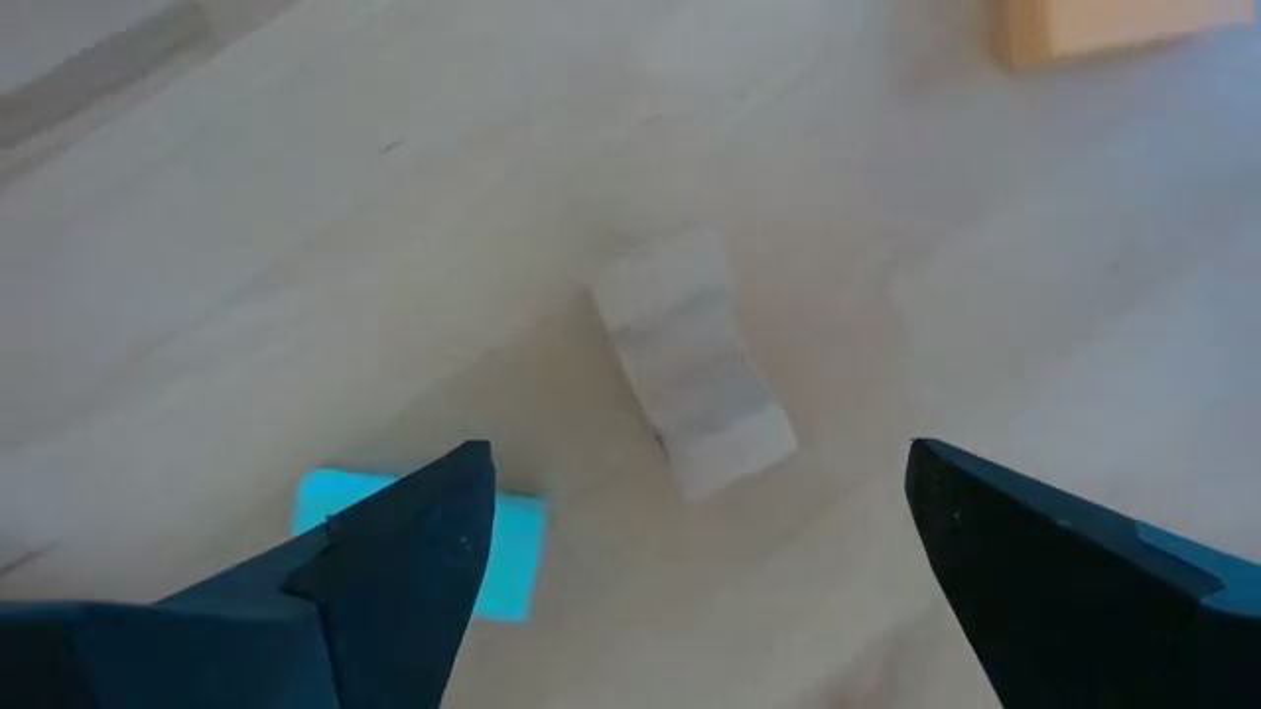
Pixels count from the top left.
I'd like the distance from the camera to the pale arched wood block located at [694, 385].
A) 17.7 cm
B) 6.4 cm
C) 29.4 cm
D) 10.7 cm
A
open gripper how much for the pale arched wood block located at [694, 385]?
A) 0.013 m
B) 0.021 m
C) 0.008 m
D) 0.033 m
D
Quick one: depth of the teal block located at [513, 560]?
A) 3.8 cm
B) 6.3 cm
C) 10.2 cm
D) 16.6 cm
D
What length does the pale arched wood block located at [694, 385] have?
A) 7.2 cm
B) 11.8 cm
A
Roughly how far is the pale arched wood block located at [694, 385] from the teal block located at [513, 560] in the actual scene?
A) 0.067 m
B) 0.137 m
A
